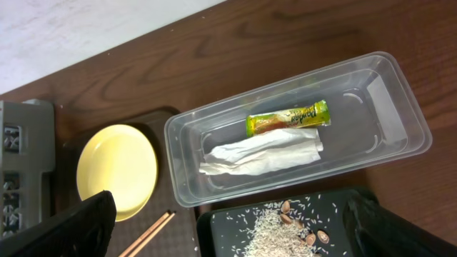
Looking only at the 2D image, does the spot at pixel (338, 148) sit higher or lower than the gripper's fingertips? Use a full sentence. In the 2D image, the spot at pixel (338, 148) appears higher than the gripper's fingertips.
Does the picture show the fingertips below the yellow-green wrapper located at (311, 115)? Yes.
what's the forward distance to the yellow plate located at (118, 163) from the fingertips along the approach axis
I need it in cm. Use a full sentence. Ignoring sideways offset, the yellow plate located at (118, 163) is ahead of the fingertips along the gripper's axis by 32.6 cm.
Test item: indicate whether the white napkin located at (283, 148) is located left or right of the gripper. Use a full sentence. To bring the tool in line with the white napkin located at (283, 148), nudge it right.
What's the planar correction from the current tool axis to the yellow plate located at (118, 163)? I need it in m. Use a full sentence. The sideways and vertical offset from the gripper's axis to the yellow plate located at (118, 163) is 0.224 m to the left and 0.191 m down.
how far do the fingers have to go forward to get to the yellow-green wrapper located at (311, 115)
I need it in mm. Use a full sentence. The forward distance from the fingertips along the gripper's axis to the yellow-green wrapper located at (311, 115) is 268 mm.
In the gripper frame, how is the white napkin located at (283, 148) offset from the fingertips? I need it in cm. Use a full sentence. In the end effector's own frame, reaching the white napkin located at (283, 148) takes a move of 8.6 cm to the right, 10.8 cm down and 24.2 cm forward.
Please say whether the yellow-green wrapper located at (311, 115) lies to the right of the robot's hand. Yes
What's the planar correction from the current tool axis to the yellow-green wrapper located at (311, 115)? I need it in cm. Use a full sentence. To line the gripper up with the yellow-green wrapper located at (311, 115) in its own frame, it should move 13.2 cm to the right and 6.2 cm down.
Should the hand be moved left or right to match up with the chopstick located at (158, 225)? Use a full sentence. In the photo, the chopstick located at (158, 225) is found to the left of the gripper.
